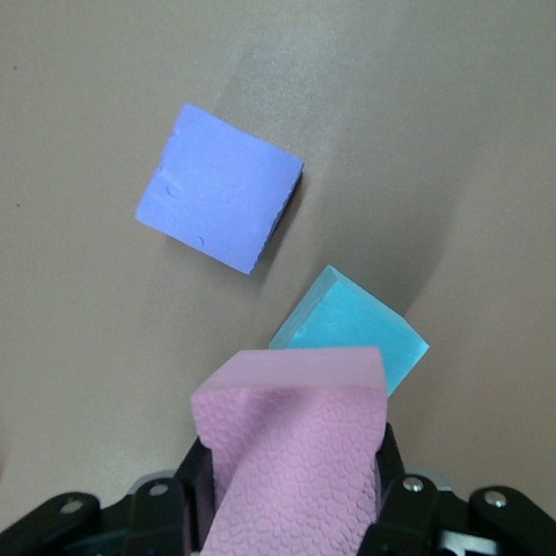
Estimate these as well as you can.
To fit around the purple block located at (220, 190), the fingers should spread 6 cm.
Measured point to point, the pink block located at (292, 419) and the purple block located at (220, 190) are 11 cm apart.
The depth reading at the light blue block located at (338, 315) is 22 cm.
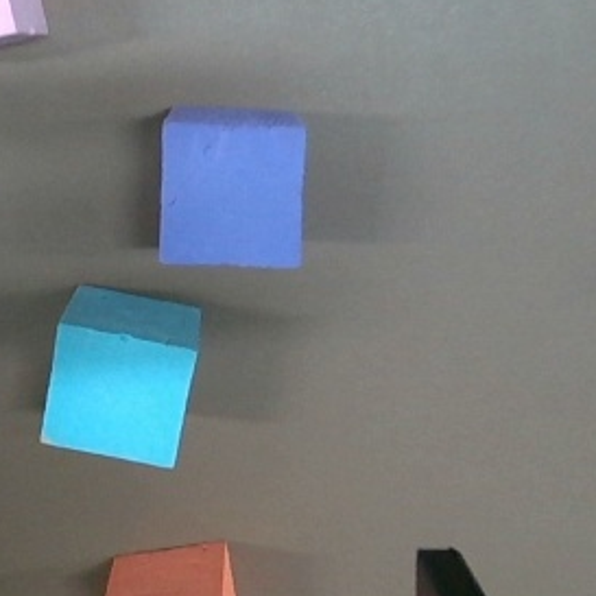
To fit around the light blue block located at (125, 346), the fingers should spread 6 cm.
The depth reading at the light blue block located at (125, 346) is 36 cm.
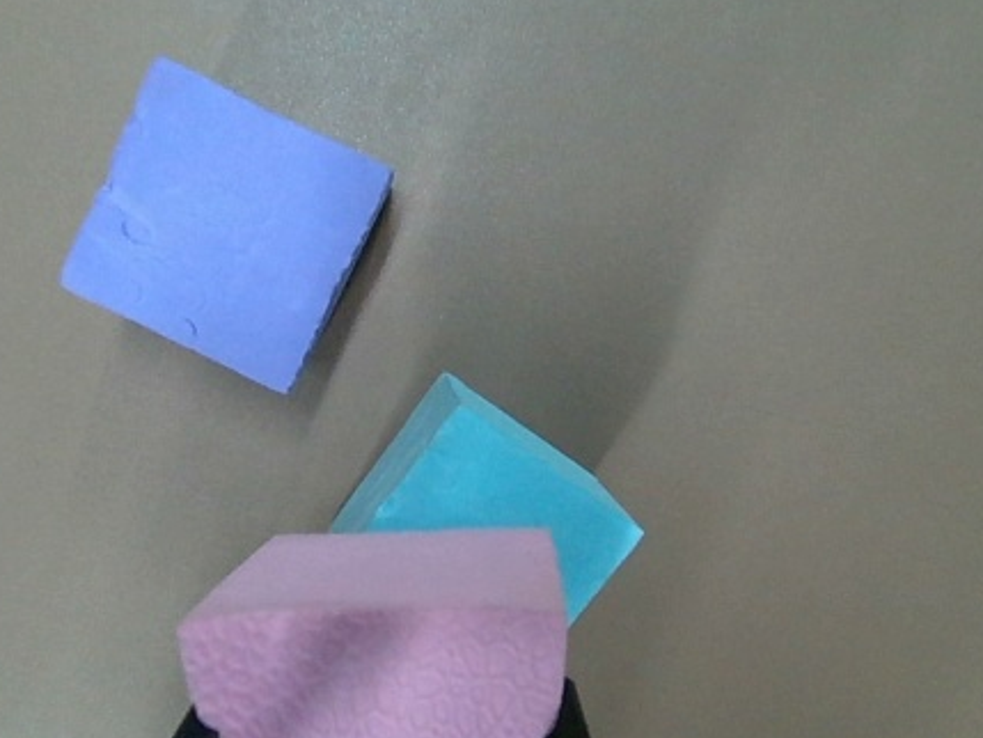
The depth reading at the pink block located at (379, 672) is 14 cm.
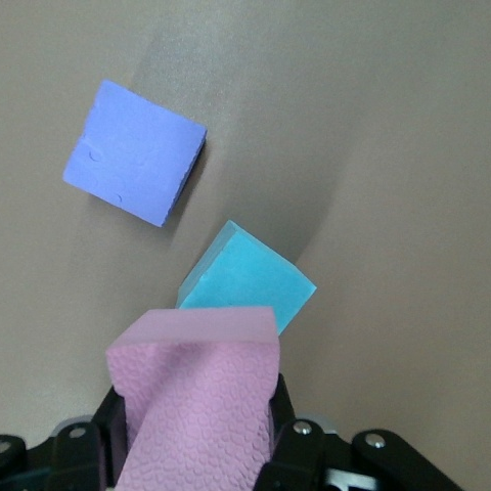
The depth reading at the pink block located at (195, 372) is 14 cm.
